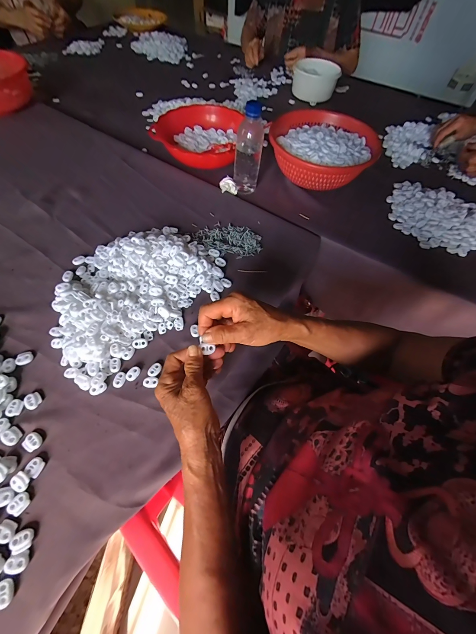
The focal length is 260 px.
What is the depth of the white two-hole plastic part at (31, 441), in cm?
32.8
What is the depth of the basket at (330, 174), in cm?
63.1
